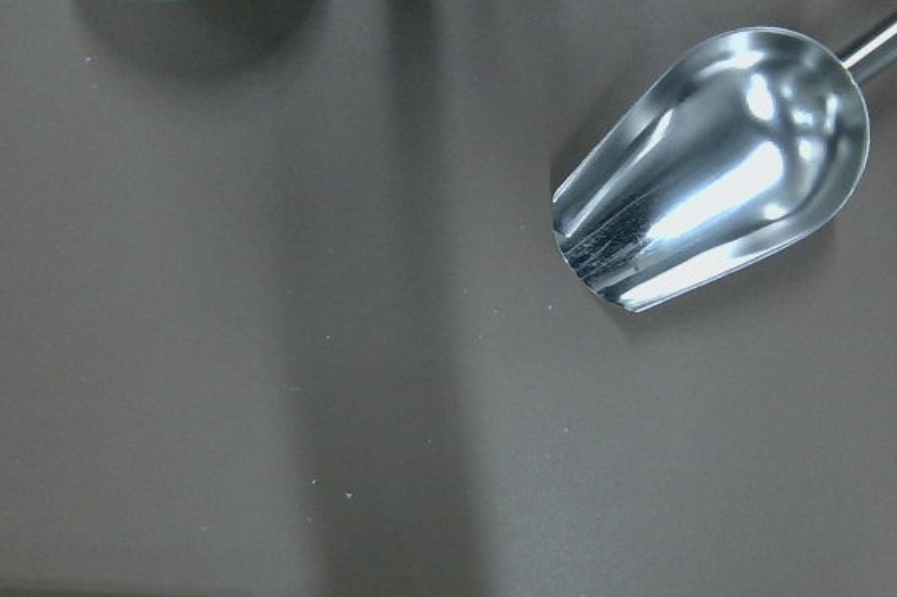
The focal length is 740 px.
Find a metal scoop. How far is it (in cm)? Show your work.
Location: (741, 153)
Opposite edges: (759, 27), (845, 199)
Apparent size = √((845 - 759)² + (199 - 27)²) = 192 px
True size ≈ 8.3 cm
Distance from the camera = focal length · true size / apparent size = 740 · 8.3 / 192 = 32.0 cm
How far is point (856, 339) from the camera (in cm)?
36.5
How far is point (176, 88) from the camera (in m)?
0.377
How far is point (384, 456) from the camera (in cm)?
38.1
